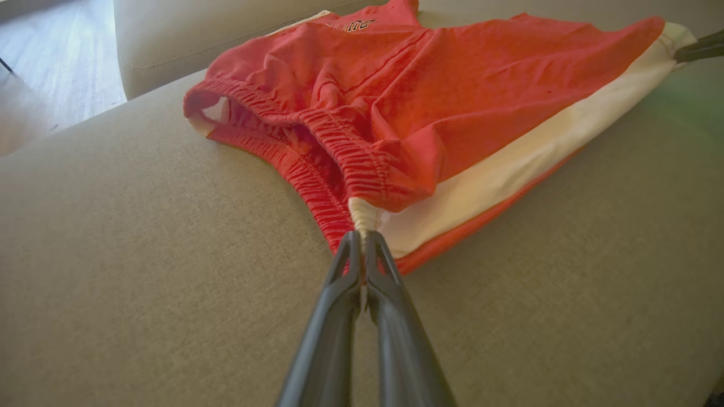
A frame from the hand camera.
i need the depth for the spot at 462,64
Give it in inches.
9.0 inches.
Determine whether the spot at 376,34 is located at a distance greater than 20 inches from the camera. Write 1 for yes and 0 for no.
0
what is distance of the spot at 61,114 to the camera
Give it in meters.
About 1.028 meters from the camera.
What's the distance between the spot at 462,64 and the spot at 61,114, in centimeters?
Straight line: 153.0 centimeters.
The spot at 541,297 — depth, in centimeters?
Approximately 13.8 centimeters.
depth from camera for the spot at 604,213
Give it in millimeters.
162 millimeters.
